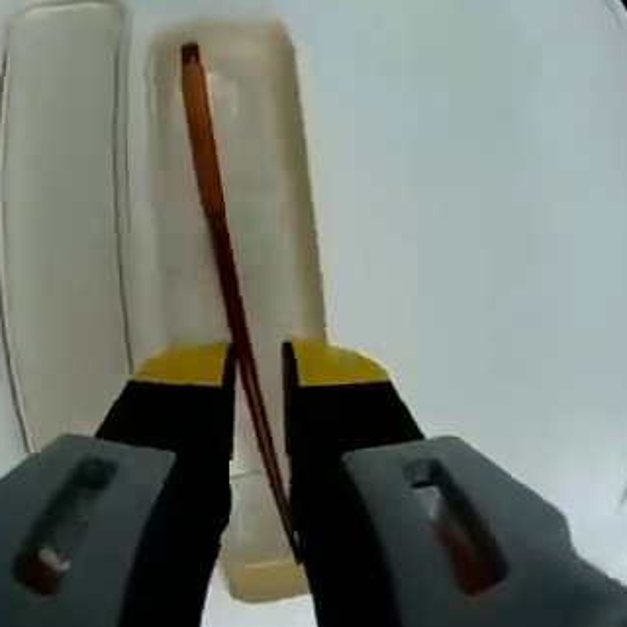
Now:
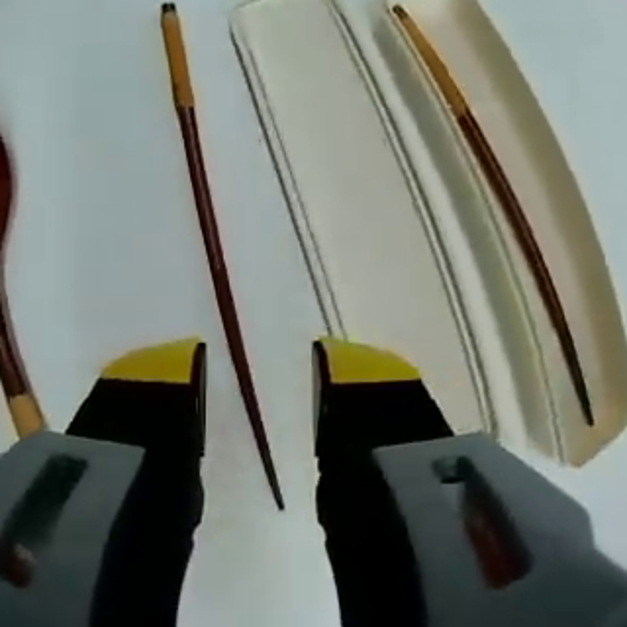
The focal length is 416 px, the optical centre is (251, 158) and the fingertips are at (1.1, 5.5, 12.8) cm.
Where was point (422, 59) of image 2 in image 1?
[187, 124]
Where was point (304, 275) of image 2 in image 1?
out of view
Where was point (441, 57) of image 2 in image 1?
[215, 128]
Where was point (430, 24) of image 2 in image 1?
[224, 80]
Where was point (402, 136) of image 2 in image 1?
[131, 217]
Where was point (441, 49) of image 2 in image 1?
[221, 118]
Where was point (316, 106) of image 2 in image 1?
[49, 154]
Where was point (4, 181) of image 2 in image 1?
out of view
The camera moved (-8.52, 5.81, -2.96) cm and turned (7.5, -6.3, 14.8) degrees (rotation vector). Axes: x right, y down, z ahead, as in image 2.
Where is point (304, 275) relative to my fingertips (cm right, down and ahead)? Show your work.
Same point in image 1: out of view, so can't triangulate
Depth ≈ 15.7 cm
Right of the camera ≈ 2.1 cm
Down from the camera ≈ 4.6 cm
Offset = (right, down, depth) − fingertips = (2.1, 4.6, 15.7) − (1.1, 5.5, 12.8) = (1.0, -0.9, 2.9) cm
Between the fingers? no
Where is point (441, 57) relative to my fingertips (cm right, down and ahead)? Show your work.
Same point in image 1: (215, 128)
Lens distortion: too large to triangulate
Depth ≈ 18.2 cm
Right of the camera ≈ 9.2 cm
Down from the camera ≈ -4.9 cm
Offset = (right, down, depth) − fingertips = (9.2, -4.9, 18.2) − (1.1, 5.5, 12.8) = (8.1, -10.4, 5.4) cm
Between the fingers? no
